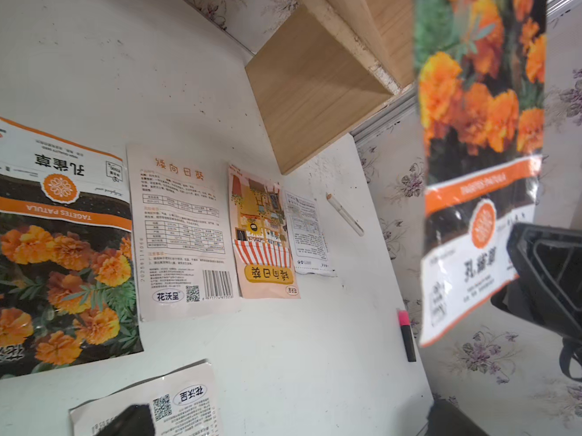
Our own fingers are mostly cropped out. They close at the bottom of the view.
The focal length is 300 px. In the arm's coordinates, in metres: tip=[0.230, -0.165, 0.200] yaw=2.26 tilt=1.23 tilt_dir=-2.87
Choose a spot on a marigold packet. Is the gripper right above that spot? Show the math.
Marigold packet: at (44, 294)
Going straight down, the gripper lands at: (81, 435)
Gap right in the image ~ -0.052 m
Gap up in the image ~ 0.079 m
Image right, in the arm's axes = (cos(yaw), sin(yaw)) = (cos(2.26), sin(2.26)) = (-0.636, 0.772)
Image up, in the arm's axes = (-sin(yaw), cos(yaw)) = (-0.772, -0.636)
Move = gap right * image right + gap up * image up = -0.052 * (-0.636, 0.772) + 0.079 * (-0.772, -0.636) = (-0.028, -0.090) m
Goal = tip + move = (0.230, -0.165) + (-0.028, -0.090) = (0.202, -0.255) m
Distance to move = sqrt((-0.028)**2 + (-0.090)**2) = 0.094 m
Lined up (within 0.02 m)? 0.094 >= 0.02, so no
